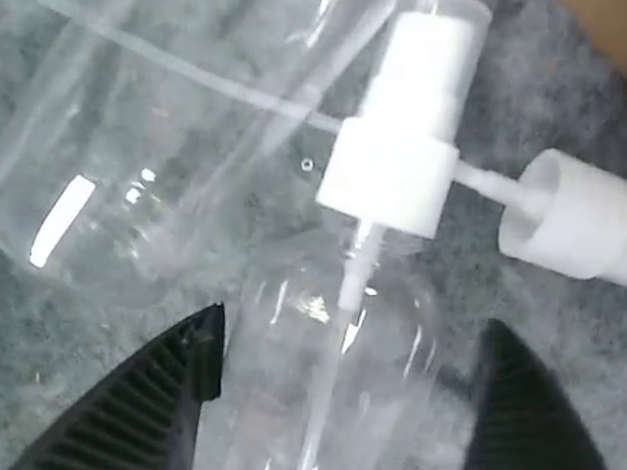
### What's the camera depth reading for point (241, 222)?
Around 0.136 metres

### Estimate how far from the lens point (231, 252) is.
Around 0.138 metres

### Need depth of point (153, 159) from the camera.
Around 0.130 metres

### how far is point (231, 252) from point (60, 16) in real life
Around 0.062 metres

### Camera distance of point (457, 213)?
Around 0.140 metres

